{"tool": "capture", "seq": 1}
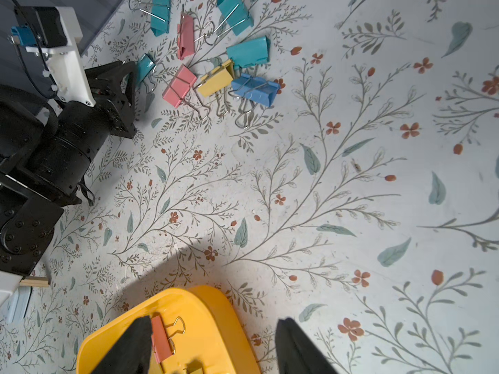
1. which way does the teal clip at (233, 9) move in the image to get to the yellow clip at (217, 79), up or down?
Down.
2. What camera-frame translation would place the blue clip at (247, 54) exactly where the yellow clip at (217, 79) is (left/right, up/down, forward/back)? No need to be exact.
4 centimetres to the left, 2 centimetres down, 1 centimetre forward.
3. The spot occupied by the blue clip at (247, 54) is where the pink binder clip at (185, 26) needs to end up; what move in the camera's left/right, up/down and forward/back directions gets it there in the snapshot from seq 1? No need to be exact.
8 centimetres to the right, 6 centimetres down, 5 centimetres back.
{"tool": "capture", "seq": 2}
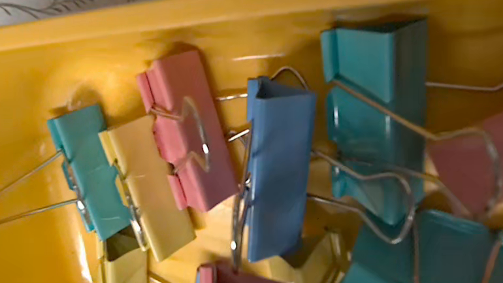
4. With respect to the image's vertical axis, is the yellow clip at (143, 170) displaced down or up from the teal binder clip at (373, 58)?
Down.
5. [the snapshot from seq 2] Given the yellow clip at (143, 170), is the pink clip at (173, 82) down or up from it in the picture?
Up.
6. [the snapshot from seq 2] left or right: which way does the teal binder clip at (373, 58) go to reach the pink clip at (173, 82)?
Left.
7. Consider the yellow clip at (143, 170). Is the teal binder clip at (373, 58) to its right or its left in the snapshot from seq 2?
Right.
